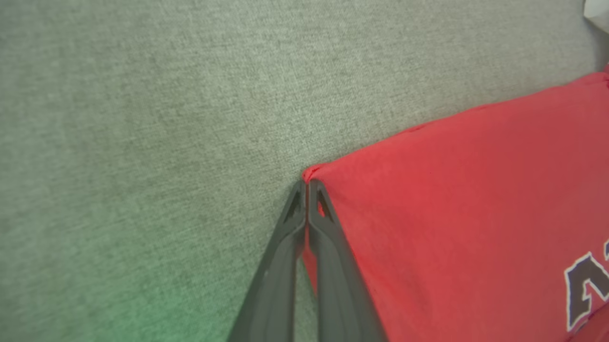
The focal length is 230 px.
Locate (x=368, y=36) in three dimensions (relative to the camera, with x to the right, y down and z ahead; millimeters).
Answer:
(29, -67, 104)

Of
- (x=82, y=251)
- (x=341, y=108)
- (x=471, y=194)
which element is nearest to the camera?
(x=82, y=251)

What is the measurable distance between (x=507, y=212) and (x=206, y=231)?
156 mm

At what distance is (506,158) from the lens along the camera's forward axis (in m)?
0.13

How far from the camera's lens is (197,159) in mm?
81

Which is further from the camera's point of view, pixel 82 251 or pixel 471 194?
pixel 471 194

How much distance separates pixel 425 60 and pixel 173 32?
0.371 ft

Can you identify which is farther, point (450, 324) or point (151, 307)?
point (450, 324)

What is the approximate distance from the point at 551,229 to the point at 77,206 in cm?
23.5

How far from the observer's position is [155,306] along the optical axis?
76mm

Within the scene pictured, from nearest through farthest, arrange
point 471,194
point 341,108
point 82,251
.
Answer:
point 82,251 → point 341,108 → point 471,194

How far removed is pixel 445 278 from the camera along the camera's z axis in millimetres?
111

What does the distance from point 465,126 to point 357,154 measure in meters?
0.07

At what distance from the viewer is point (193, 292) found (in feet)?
0.26

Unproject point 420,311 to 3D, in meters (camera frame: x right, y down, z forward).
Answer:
(0.055, 0.062, 0.107)

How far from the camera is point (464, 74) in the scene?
0.12m

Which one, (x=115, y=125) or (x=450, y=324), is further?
(x=450, y=324)

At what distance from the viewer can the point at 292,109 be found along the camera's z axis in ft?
0.30

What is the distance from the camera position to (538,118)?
13.6 cm

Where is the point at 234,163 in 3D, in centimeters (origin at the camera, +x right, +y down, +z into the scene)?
(-2.6, -0.7, 8.4)

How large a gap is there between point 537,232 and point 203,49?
200mm

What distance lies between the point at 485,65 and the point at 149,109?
0.17m

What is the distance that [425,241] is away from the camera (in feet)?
0.36
